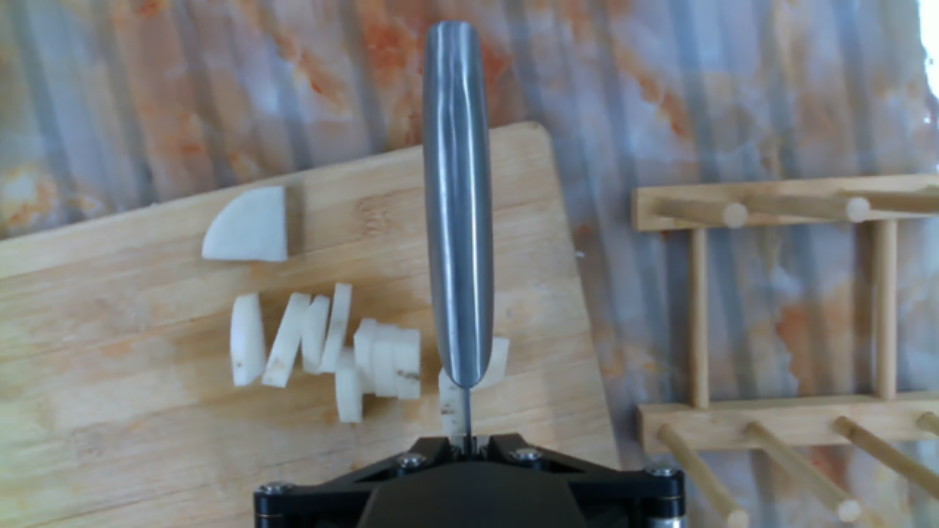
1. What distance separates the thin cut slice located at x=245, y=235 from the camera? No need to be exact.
~32 cm
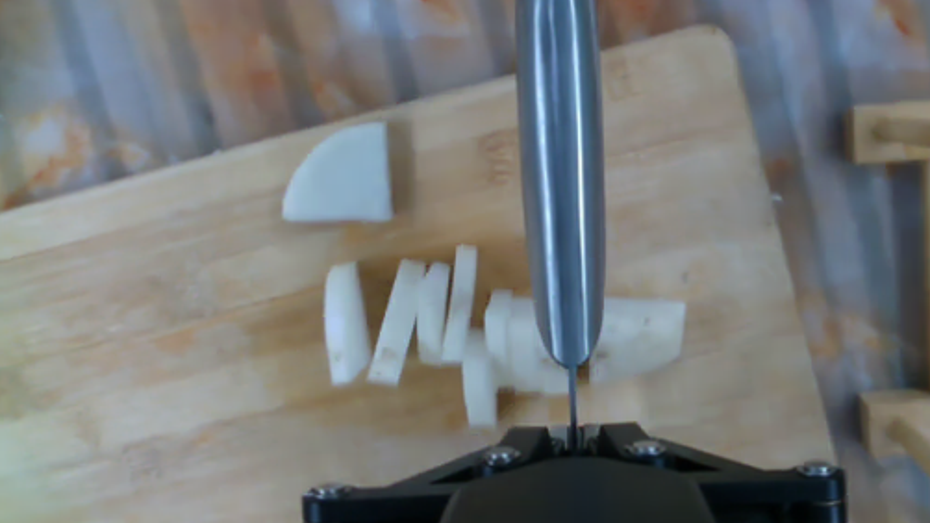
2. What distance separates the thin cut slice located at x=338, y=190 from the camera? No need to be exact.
~30 cm
